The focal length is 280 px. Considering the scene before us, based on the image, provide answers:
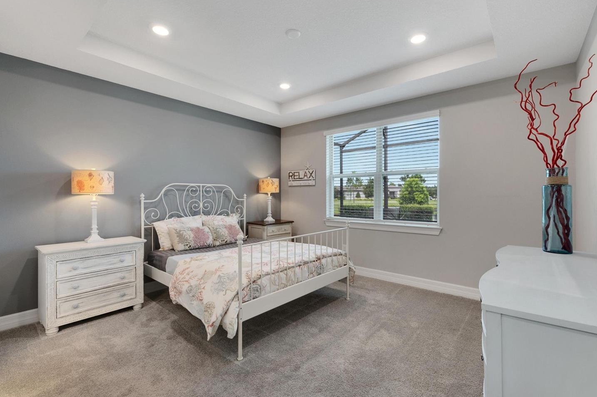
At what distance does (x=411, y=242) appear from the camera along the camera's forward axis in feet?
12.3

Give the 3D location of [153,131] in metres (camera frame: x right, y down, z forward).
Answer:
(-1.86, -0.87, 3.67)

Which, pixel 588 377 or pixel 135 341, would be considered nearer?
pixel 588 377

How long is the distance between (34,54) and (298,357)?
354cm

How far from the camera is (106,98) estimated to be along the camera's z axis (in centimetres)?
326

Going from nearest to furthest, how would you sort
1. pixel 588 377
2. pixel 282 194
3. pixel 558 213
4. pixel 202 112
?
pixel 588 377 → pixel 558 213 → pixel 202 112 → pixel 282 194

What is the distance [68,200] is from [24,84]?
1176 mm

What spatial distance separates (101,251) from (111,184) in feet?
2.21

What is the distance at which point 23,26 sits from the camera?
2.19 meters

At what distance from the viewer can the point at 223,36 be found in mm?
2575

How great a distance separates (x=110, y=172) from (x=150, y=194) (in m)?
0.72

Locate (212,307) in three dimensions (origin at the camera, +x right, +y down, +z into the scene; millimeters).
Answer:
(-641, 819, 2170)

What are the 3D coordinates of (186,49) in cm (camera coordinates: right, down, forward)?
(-112, -150, 282)

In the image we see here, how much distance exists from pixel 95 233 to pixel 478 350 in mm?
3661

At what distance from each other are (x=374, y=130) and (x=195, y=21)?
8.99 feet

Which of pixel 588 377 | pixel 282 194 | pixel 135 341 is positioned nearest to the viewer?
pixel 588 377

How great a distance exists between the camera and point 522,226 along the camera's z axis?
2932mm

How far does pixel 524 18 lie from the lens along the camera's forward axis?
1949 millimetres

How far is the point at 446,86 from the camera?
10.7 ft

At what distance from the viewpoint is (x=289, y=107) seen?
14.3ft

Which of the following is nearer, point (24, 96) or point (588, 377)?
point (588, 377)

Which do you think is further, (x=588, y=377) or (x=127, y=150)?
(x=127, y=150)

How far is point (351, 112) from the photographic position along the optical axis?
14.2 ft
